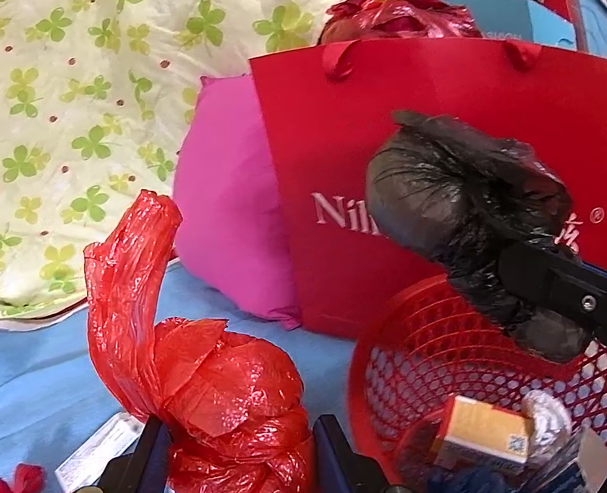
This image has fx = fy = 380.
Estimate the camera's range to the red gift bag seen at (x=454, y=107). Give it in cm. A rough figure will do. 25
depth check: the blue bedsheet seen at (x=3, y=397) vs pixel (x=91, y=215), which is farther pixel (x=91, y=215)
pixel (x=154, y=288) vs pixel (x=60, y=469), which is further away pixel (x=60, y=469)
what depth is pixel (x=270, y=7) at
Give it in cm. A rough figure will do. 57
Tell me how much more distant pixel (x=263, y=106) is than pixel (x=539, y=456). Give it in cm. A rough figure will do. 12
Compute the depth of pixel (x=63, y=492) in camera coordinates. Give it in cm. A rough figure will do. 28
